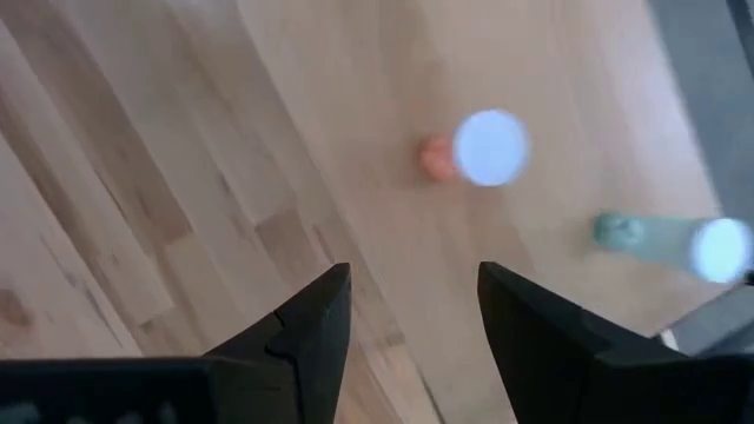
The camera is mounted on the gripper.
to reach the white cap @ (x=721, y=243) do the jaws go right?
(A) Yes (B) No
A
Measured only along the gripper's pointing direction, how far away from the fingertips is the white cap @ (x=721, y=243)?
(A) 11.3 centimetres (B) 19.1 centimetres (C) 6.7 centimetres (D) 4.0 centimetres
D
